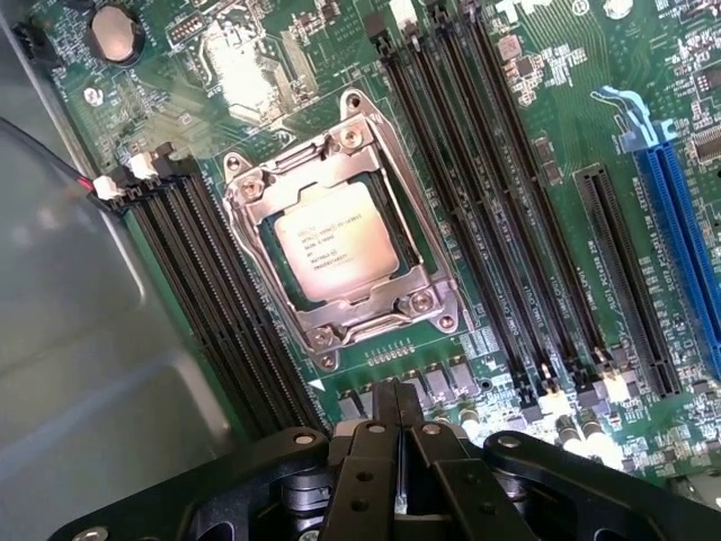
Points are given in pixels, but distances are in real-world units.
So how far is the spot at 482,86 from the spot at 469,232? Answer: About 0.053 meters
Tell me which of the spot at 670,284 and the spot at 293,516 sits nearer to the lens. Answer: The spot at 293,516
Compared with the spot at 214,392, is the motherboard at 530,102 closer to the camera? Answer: Yes
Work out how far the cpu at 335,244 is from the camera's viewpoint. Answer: About 0.179 meters
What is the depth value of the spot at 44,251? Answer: About 0.166 meters
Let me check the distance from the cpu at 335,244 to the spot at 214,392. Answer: About 0.103 meters
